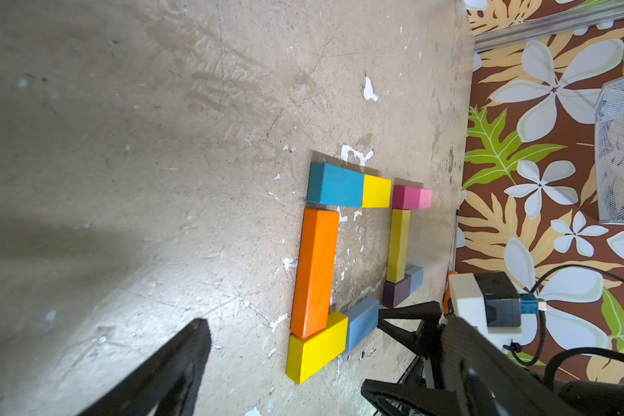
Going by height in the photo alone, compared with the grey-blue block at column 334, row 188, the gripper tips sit lower.
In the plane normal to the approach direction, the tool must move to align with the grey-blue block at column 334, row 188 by 0.3 centimetres to the right and 0.5 centimetres up.
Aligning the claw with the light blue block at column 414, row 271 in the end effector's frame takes 12.9 centimetres to the right and 18.1 centimetres down.
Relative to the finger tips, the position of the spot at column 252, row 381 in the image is lower.
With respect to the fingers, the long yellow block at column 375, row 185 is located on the right.
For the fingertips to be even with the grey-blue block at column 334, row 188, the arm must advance 11.3 centimetres.
